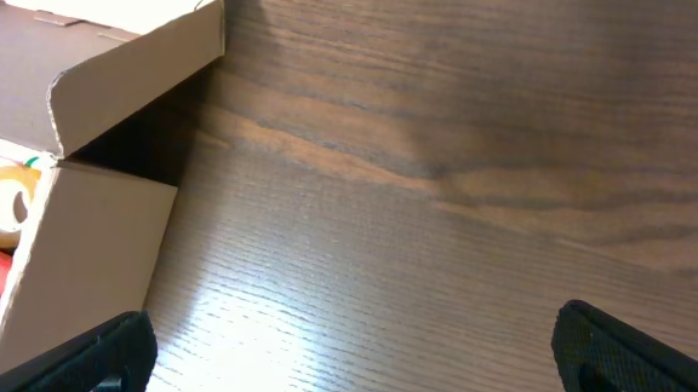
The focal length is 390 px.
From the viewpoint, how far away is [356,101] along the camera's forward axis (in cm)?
25.5

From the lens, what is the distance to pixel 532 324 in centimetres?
23.1

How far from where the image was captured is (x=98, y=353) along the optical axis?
0.071m

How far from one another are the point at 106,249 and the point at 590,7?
31.8cm

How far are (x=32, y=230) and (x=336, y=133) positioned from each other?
0.543 ft

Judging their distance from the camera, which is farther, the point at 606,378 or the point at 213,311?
the point at 213,311

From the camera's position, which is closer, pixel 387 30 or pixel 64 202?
pixel 64 202

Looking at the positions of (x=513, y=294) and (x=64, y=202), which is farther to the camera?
(x=513, y=294)

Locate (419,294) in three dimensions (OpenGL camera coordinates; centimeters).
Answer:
(4.3, -6.1, -24.1)

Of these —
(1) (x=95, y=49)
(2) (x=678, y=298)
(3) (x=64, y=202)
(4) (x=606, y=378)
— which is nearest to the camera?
(4) (x=606, y=378)

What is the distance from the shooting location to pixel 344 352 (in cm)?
24.5

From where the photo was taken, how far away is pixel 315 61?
26.1 centimetres

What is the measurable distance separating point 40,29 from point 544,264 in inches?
14.34

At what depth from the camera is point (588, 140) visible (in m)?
0.235

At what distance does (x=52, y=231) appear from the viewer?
0.577 feet

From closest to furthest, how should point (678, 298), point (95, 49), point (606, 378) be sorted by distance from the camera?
1. point (606, 378)
2. point (678, 298)
3. point (95, 49)

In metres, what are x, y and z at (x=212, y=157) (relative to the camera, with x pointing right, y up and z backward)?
(-0.092, 0.026, -0.266)

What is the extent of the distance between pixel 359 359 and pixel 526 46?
221 mm

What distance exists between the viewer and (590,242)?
23.1 centimetres

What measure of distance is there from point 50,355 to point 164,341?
8.67 inches

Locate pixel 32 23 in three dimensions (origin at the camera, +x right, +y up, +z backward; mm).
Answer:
(-222, 121, -272)

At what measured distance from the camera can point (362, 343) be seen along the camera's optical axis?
0.800 ft

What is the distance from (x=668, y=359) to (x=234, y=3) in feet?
0.963
